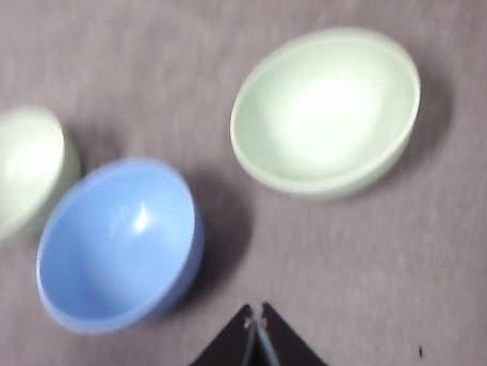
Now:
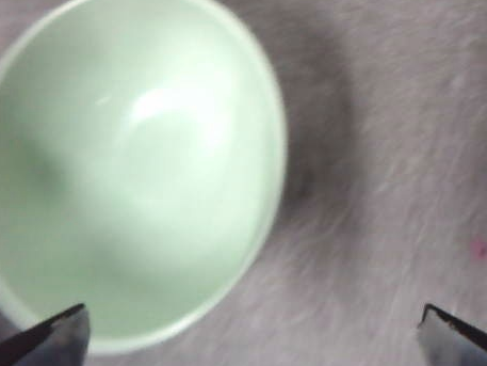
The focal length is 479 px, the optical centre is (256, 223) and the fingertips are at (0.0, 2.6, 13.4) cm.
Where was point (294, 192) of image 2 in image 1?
[411, 154]
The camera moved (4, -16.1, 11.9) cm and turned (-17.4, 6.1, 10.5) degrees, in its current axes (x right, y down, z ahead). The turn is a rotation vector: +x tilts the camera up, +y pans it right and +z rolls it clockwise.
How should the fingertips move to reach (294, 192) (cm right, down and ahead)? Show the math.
Match in image 1: (411, 154)
Lens distortion: small
Without the rotation = (411, 154) rotated by (17.4, -6.1, -10.5) degrees = (339, -27)
Shift in y = -27 − 192 = -219 px
Pixels from centre = -27 − 223 = -250 px
Depth = (focal length × move down − pixels from centre × move ahead) / shift = (479 × (-16.1) − (-250) × 11.9) / (-219) = (-7711.9 − (-2975)) / (-219) = -4736.9 / (-219) = 21.6 cm
Right of the camera = (x − centre x) × depth / focal length = (294 − 256) × 21.6 / 479 = 1.7 cm
Down from the camera = (y − centre y) × depth / focal length = (192 − 223) × 21.6 / 479 = -1.4 cm
From the fingertips = (right, down, depth) − fingertips = (1.7, -1.4, 21.6) − (0.0, 2.6, 13.4) = (1.7, -4.0, 8.2) cm
Between the fingers? no
